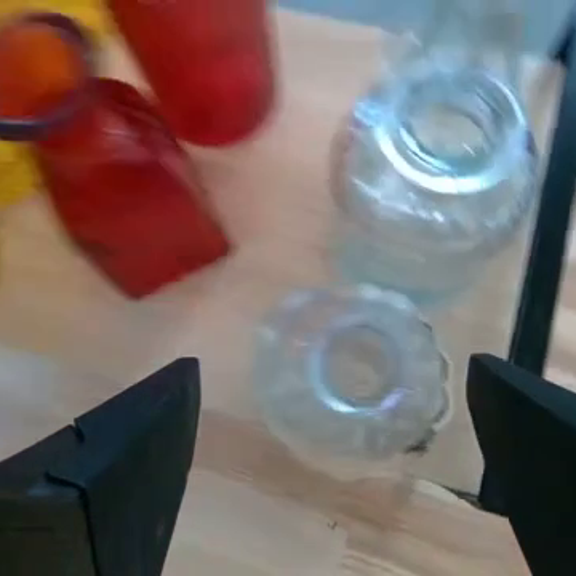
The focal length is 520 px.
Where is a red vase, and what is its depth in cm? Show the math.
Location: (120, 178)
Edges: (48, 191), (152, 107)
Span in pixels = sqrt((152 - 48)^2 + (191 - 107)^2) = 134 px
Actual span: about 4.2 cm
Distance from the camera = focal length * actual span / span in pixels = 520 * 4.2 / 134 = 16.3 cm
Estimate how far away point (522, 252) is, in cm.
21.4
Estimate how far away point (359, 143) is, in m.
0.147
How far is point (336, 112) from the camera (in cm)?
23.9
